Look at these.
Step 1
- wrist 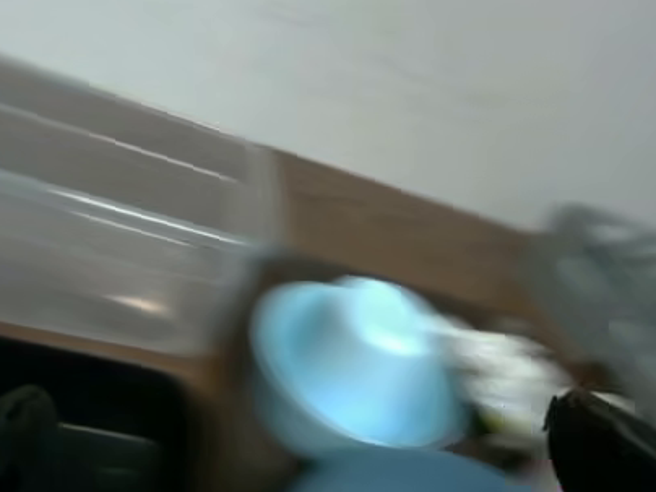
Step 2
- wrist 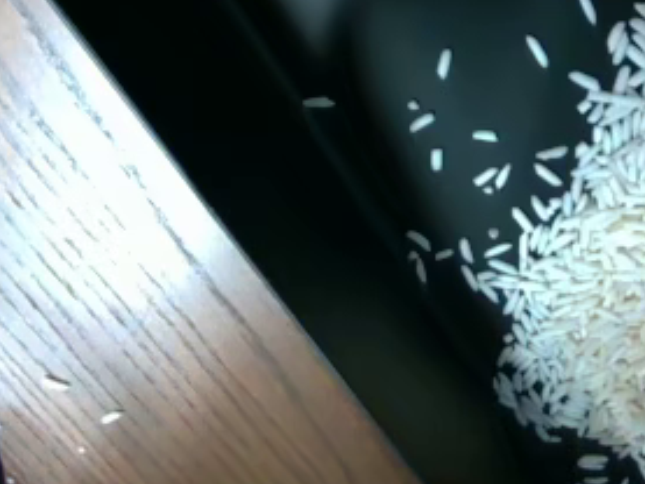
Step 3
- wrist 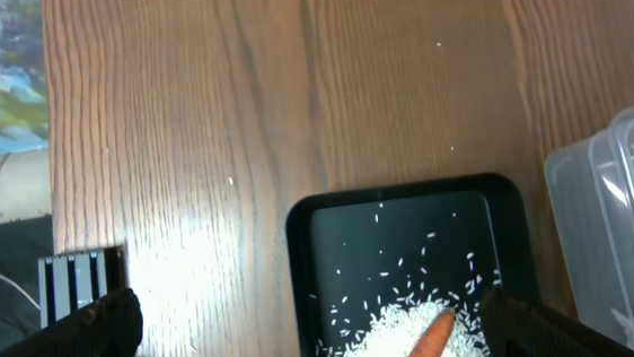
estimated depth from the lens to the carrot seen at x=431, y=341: 29.6 cm
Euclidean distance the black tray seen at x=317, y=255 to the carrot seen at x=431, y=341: 11.5 cm
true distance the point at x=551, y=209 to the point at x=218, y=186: 29.8 cm
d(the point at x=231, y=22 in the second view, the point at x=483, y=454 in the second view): 11.5 cm
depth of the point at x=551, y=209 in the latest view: 32.6 cm
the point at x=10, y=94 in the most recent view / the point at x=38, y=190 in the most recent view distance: 55.0 cm
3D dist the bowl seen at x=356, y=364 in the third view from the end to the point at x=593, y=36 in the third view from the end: 54.3 cm
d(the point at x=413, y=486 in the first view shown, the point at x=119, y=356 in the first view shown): 17.4 cm
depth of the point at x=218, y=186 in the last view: 33.3 cm
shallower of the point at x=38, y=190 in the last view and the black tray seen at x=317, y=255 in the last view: the black tray seen at x=317, y=255 in the last view
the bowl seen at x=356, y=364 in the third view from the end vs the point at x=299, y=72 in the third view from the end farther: the point at x=299, y=72 in the third view from the end
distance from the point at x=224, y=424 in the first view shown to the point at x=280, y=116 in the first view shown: 40.4 cm
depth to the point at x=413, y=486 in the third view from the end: 26.9 cm
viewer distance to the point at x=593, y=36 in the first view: 61.6 cm
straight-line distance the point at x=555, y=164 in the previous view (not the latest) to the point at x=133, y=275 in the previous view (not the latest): 10.7 cm
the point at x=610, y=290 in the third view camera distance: 26.9 cm
